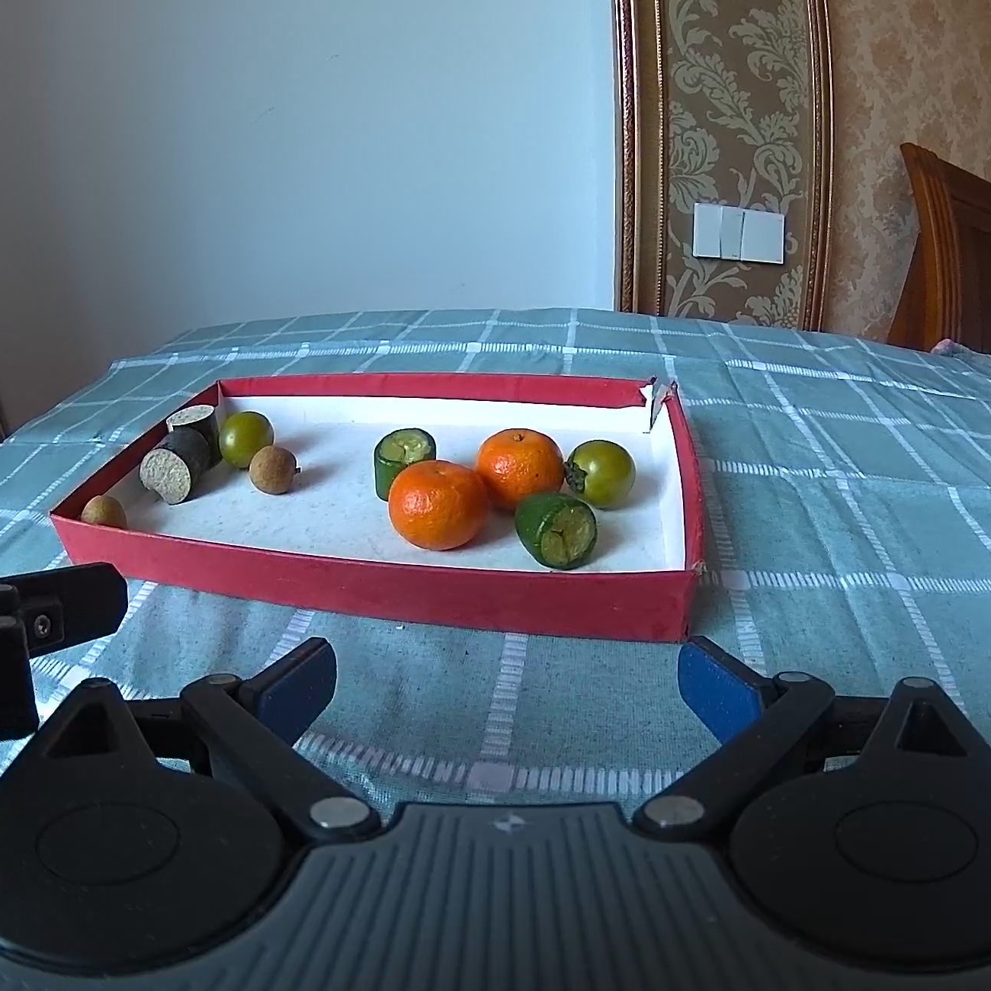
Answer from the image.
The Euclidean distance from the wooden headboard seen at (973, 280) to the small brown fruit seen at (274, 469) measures 124.0 cm.
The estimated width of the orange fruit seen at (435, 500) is 4.4 cm.
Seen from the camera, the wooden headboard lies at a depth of 78.5 cm.
